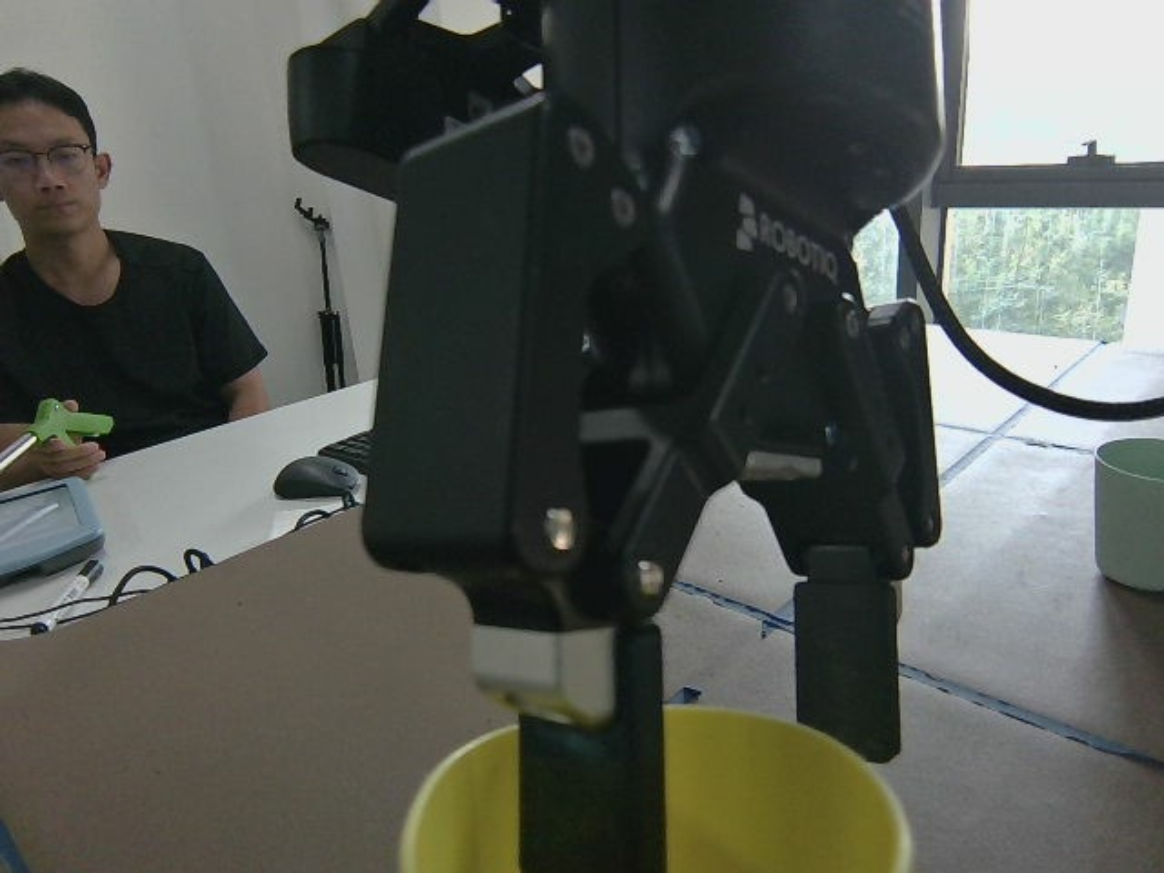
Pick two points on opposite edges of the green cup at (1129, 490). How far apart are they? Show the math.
True size ≈ 9.9 cm
Edges: (1129, 439), (1129, 584)
Size in pixels = 584 - 439 = 145 px
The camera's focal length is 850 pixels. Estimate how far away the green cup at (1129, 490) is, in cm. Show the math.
Depth = focal length · true size / size in pixels = 850 · 9.9 / 145 = 58.0 cm
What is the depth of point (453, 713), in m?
0.49
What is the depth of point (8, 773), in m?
0.47
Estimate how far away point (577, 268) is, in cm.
13.3
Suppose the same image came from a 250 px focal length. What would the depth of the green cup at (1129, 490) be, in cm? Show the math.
Depth = focal length · true size / size in pixels = 250 · 9.9 / 145 = 17.1 cm
